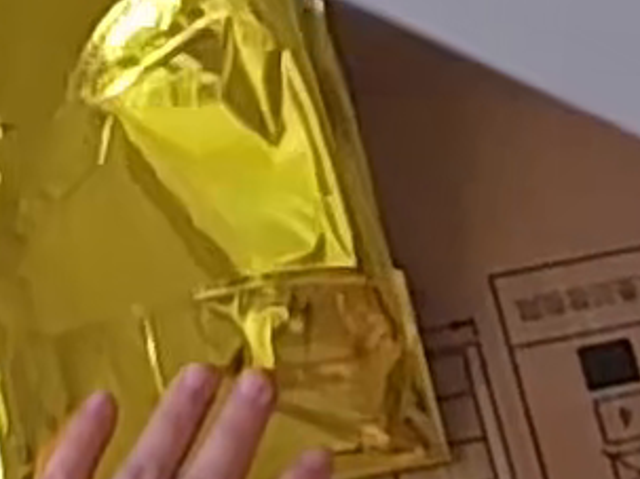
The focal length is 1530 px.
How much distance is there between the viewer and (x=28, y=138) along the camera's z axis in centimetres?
52.9

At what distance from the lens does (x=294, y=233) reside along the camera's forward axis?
51.9 cm

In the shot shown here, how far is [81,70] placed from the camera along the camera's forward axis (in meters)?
0.531

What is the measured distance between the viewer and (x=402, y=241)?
1.768ft

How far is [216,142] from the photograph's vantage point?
52.0cm

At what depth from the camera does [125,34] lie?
1.719 ft

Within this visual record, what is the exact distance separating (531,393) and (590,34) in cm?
12.3

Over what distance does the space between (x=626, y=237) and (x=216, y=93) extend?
0.154 meters

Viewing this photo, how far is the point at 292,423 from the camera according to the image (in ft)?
1.698

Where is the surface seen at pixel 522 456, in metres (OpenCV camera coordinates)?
(0.067, 0.073, 0.523)

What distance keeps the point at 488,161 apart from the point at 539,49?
0.052m

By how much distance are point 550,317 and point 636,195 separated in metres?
0.056

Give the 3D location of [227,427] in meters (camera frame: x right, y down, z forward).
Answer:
(-0.031, 0.062, 0.505)

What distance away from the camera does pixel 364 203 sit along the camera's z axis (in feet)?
1.737

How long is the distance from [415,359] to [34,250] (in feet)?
0.442

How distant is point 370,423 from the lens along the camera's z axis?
0.517m

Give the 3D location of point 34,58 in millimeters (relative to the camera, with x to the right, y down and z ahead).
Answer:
(-102, -65, 540)

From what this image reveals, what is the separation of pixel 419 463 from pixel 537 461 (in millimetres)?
40
